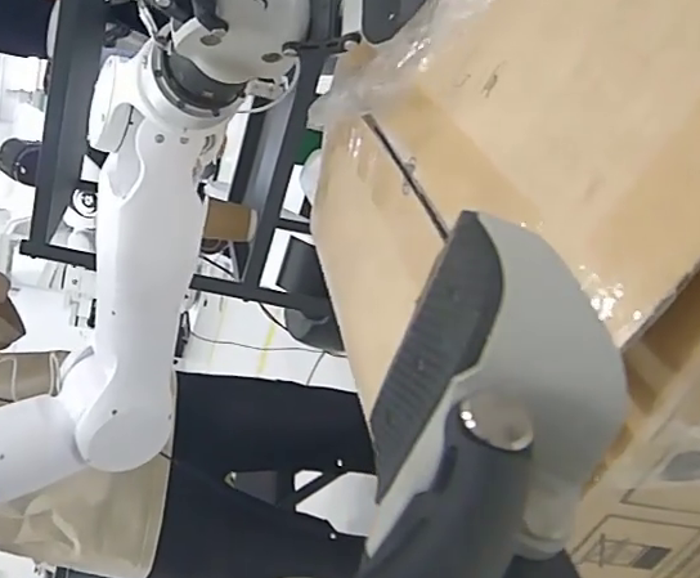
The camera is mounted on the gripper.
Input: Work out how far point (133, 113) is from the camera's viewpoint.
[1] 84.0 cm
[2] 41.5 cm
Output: [2] 41.5 cm
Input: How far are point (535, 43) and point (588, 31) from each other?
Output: 2.6 cm.
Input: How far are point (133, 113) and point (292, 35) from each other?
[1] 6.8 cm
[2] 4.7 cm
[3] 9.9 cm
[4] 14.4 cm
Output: [4] 14.4 cm
